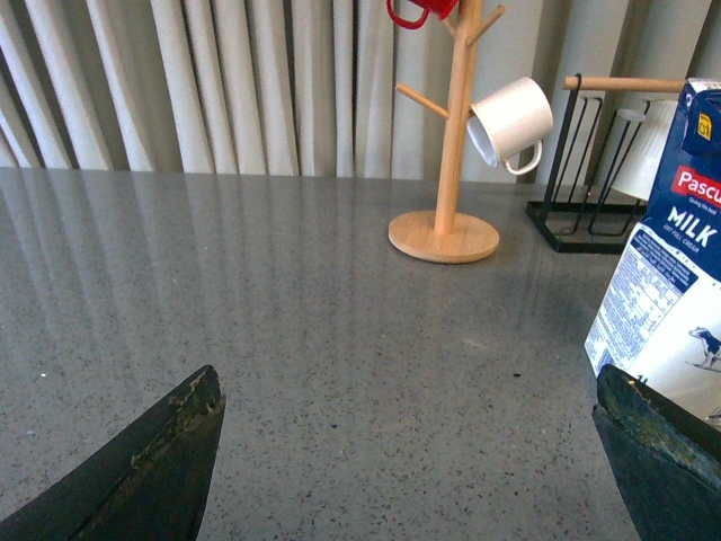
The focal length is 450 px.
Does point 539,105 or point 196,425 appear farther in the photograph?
point 539,105

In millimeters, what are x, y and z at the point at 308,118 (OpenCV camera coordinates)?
(-79, -238, 676)

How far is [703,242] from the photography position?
0.24m

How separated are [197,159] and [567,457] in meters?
0.66

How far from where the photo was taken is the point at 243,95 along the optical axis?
66.1cm

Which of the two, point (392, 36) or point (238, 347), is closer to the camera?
point (238, 347)

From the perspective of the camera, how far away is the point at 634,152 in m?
0.47

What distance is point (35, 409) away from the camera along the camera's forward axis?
28.5 centimetres

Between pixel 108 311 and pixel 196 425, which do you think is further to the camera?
pixel 108 311

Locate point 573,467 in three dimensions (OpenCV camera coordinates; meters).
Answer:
(0.125, 0.112, 0.262)

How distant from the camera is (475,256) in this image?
47.6 centimetres

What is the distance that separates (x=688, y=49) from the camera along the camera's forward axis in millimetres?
603

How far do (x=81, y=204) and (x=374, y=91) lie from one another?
0.43m

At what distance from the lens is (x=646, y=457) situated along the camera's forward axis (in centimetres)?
8.2

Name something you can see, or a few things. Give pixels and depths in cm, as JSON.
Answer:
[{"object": "small white cup", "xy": [509, 123], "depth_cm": 43.6}, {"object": "milk", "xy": [675, 283], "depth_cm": 25.6}]

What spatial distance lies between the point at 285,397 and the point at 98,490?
0.25 metres

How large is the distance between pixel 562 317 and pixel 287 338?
9.54 inches

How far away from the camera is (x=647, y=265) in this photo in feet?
0.93
